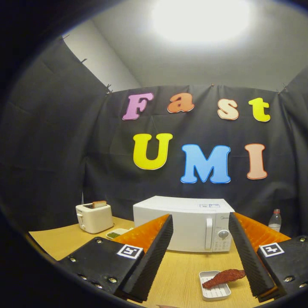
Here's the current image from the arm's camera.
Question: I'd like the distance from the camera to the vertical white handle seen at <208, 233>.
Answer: around 15.1 in

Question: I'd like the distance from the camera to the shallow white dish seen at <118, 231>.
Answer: around 24.9 in

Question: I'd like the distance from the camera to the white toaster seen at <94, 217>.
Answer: around 23.6 in

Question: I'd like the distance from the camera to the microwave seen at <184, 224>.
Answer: around 16.8 in

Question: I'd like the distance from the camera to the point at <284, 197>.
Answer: around 21.6 in

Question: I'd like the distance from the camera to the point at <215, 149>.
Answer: around 33.8 in

